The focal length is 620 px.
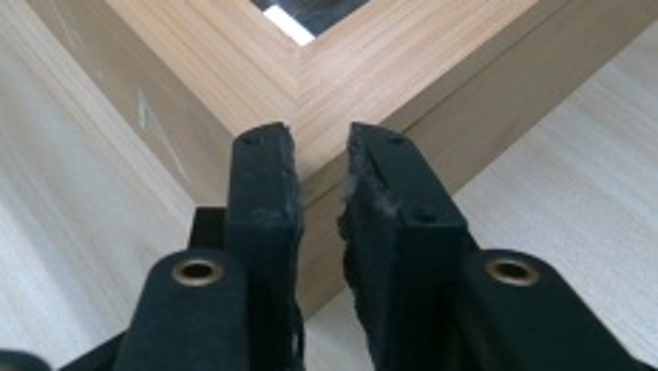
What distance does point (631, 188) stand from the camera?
211 mm

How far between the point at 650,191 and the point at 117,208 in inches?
6.87

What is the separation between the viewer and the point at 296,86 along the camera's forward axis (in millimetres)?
120

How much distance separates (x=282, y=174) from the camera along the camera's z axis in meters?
0.080

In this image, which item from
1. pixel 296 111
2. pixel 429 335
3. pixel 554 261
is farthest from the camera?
pixel 554 261

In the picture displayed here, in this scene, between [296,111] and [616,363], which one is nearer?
[616,363]

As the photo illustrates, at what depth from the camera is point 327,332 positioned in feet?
0.609

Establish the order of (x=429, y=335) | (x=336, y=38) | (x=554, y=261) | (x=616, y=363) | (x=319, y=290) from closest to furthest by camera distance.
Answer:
1. (x=616, y=363)
2. (x=429, y=335)
3. (x=336, y=38)
4. (x=319, y=290)
5. (x=554, y=261)

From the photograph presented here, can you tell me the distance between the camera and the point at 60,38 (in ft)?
0.747

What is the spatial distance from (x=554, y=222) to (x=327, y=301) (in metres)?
0.077

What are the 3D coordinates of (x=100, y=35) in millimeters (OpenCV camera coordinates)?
(-62, -41, 160)

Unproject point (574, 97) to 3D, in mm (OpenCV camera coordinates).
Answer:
(86, -32, 227)

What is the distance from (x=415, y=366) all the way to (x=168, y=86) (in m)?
0.071

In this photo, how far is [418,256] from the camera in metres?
0.075

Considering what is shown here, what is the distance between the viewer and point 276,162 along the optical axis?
83 millimetres

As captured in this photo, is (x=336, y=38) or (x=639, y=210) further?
(x=639, y=210)

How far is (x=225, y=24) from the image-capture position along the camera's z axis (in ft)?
0.371

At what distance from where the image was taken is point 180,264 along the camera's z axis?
0.069m

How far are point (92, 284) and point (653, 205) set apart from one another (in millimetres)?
180

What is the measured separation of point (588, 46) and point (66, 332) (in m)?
0.182

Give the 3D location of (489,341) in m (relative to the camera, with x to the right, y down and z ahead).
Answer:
(0.016, 0.015, 0.065)

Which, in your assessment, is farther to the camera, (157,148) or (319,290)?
(157,148)

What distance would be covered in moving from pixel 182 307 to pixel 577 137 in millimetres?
187
